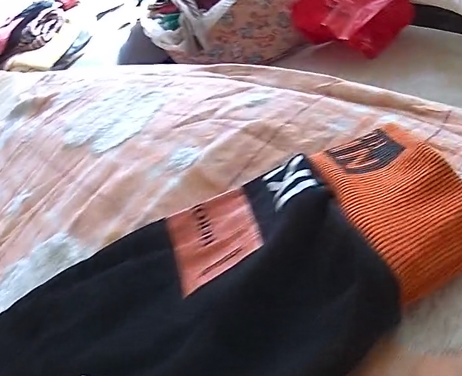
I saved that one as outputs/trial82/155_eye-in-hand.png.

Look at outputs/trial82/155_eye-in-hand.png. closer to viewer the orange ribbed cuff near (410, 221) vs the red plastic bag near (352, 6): The orange ribbed cuff
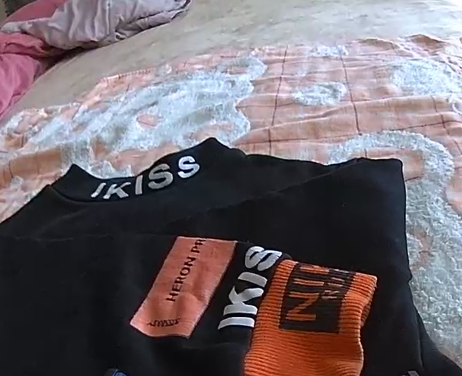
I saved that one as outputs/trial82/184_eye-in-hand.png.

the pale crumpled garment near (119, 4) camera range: 104 centimetres
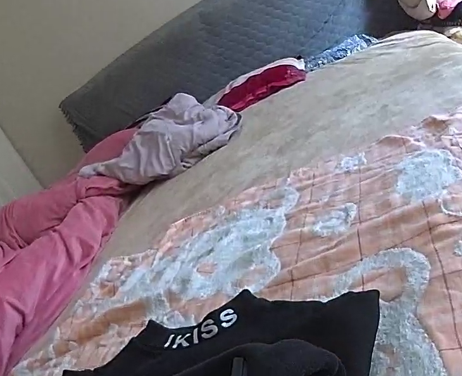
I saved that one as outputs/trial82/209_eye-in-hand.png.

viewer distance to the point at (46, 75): 253 centimetres
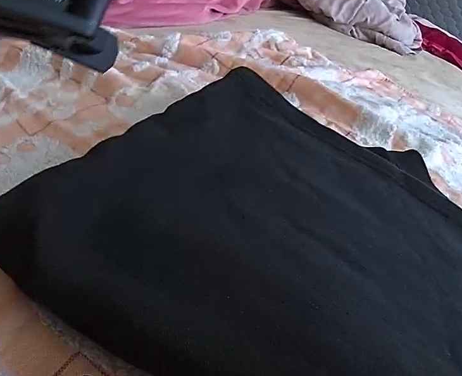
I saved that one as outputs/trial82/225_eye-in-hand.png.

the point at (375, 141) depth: 34 centimetres
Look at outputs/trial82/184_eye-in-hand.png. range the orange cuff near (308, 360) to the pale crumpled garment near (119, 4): 115 centimetres
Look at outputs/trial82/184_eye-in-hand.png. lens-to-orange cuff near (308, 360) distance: 15 centimetres
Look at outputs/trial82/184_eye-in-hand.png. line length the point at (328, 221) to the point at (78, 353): 16 centimetres
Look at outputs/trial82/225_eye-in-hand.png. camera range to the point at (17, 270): 13 centimetres
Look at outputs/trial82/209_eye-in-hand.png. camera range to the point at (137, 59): 221 centimetres
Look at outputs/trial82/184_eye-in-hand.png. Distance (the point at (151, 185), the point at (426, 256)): 21 centimetres
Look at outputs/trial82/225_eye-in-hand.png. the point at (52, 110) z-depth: 27 centimetres
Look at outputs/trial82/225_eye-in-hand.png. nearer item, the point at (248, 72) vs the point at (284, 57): The point at (248, 72)
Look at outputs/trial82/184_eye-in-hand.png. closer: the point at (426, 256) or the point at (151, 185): The point at (426, 256)
